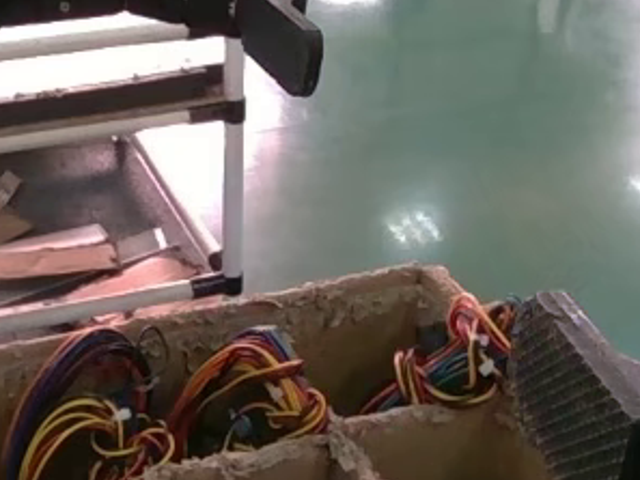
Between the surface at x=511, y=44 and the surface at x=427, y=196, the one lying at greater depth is the surface at x=511, y=44.
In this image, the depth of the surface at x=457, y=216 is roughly 276 cm.
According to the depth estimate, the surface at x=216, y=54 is 120 cm from the camera.
